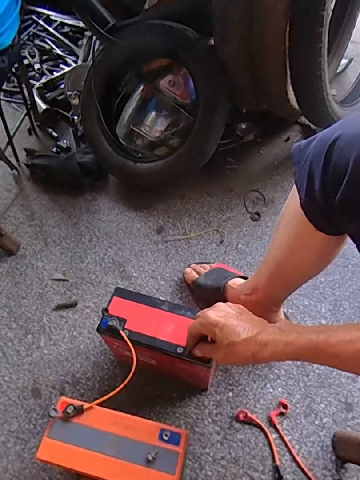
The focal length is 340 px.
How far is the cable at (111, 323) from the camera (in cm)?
47.1
